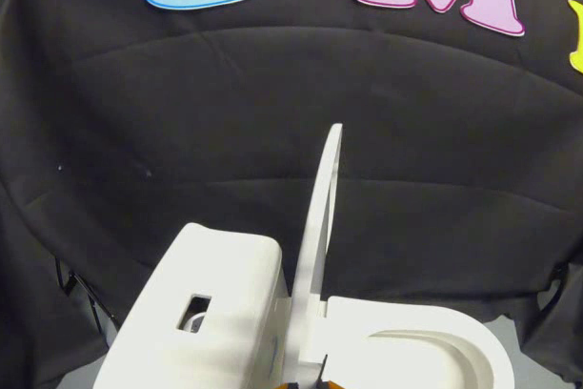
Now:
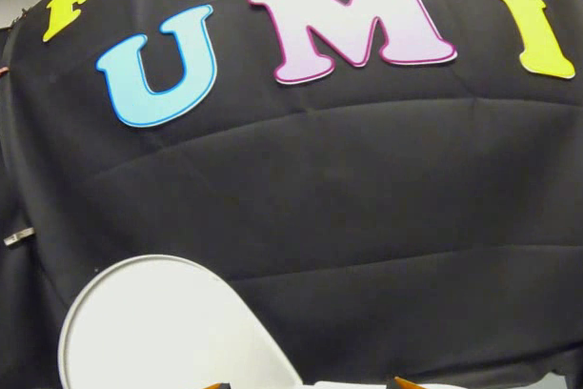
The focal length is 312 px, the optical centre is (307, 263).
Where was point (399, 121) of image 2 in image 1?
[456, 66]
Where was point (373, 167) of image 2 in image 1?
[419, 98]
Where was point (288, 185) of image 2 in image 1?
[330, 95]
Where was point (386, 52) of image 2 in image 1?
[466, 10]
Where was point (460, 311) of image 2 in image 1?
[447, 243]
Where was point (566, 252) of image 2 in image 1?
[547, 213]
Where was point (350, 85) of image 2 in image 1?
[424, 23]
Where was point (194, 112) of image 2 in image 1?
[246, 4]
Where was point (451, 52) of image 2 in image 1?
[520, 31]
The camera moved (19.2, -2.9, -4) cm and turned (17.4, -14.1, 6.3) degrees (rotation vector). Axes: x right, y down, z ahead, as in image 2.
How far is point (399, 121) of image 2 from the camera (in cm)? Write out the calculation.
Match in image 1: (456, 66)
Lens distortion: too large to triangulate
Depth by eye ~ 53.2 cm
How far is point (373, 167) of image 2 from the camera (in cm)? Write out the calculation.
Match in image 1: (419, 98)
Lens distortion: too large to triangulate
Depth by eye ~ 59.1 cm
